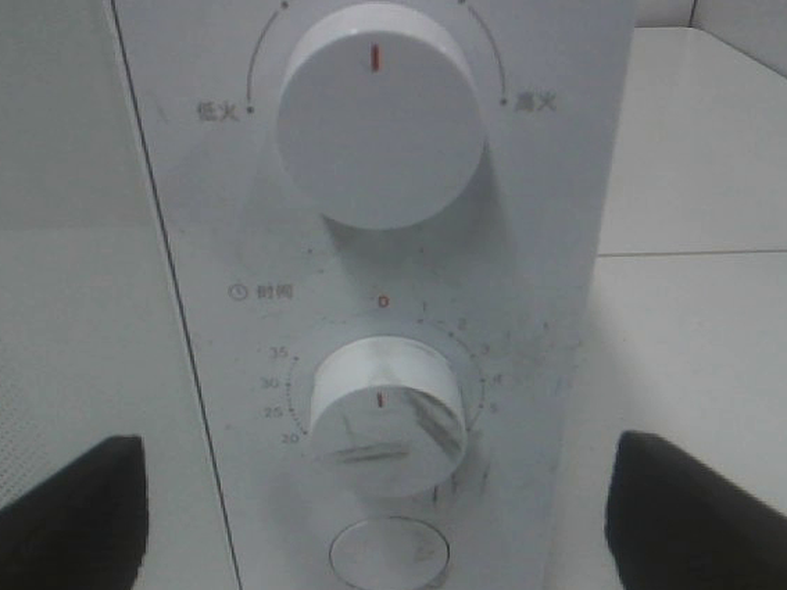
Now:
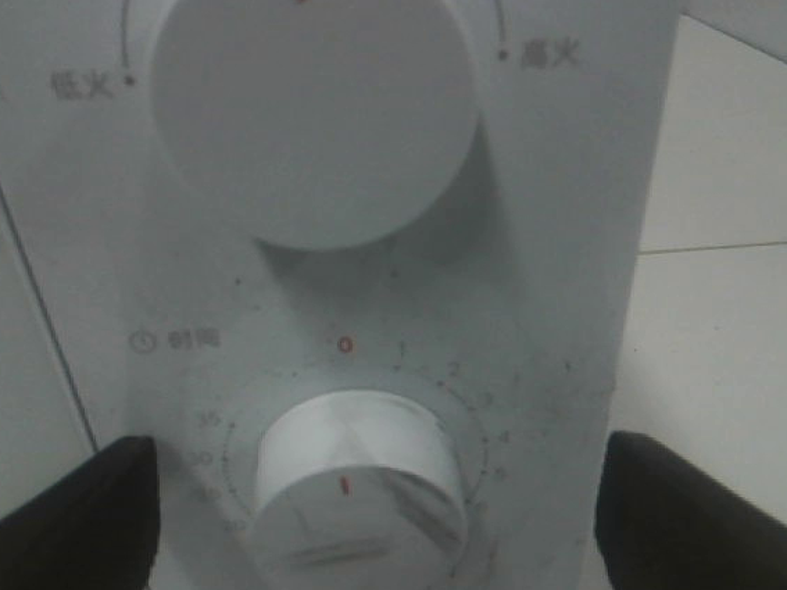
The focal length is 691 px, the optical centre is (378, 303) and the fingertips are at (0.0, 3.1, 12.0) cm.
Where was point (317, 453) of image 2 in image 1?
[360, 376]
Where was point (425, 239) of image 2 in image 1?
[445, 227]
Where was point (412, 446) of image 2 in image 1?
[429, 376]
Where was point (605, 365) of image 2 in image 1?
[574, 327]
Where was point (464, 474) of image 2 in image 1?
[465, 405]
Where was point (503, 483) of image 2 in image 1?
[495, 416]
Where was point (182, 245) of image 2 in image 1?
[273, 223]
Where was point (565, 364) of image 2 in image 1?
[544, 325]
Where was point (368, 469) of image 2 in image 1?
[397, 389]
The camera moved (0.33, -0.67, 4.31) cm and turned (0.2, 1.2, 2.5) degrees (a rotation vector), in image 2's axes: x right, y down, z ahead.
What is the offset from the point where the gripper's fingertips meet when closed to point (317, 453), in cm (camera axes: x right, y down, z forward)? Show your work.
In image 1: (360, 376)
Lens distortion: small
Corrected for the turn = (360, 376) rotated by (-0.2, -1.2, -2.5) degrees = (349, 380)
Disparity in y = 380 − 453 = -73 px
Pixels from centre = 380 − 303 = 77 px
Depth = (focal length × move down − pixels from centre × move ahead) ÷ disparity = (691 × (-0.67) − 77 × 4.31) ÷ (-73) = (-462.97 − 331.87) ÷ (-73) = -794.84 ÷ (-73) = 10.9 cm
Right of the camera = (x − centre x) × depth ÷ focal length = (317 − 378) × 10.9 ÷ 691 = -1.0 cm
Down from the camera = (y − centre y) × depth ÷ focal length = (453 − 303) × 10.9 ÷ 691 = 2.4 cm
Offset = (right, down, depth) − fingertips = (-1.0, 2.4, 10.9) − (0.0, 3.1, 12.0) = (-1.0, -0.7, -1.1) cm
Is that point where the fingertips would close? maybe
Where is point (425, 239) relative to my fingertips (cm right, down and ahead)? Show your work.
In image 1: (445, 227)
Lens distortion: small
Corrected for the turn = (445, 227) rotated by (-0.2, -1.2, -2.5) degrees = (427, 227)
Disparity in y = 227 − 239 = -12 px
Pixels from centre = 227 − 303 = -76 px
Depth = (focal length × move down − pixels from centre × move ahead) ÷ disparity = (691 × (-0.67) − (-76) × 4.31) ÷ (-12) = (-462.97 − (-327.56)) ÷ (-12) = -135.41 ÷ (-12) = 11.3 cm
Right of the camera = (x − centre x) × depth ÷ focal length = (425 − 378) × 11.3 ÷ 691 = 0.8 cm
Down from the camera = (y − centre y) × depth ÷ focal length = (239 − 303) × 11.3 ÷ 691 = -1.0 cm
Offset = (right, down, depth) − fingertips = (0.8, -1.0, 11.3) − (0.0, 3.1, 12.0) = (0.8, -4.1, -0.7) cm
Is that point where the fingertips would close? no
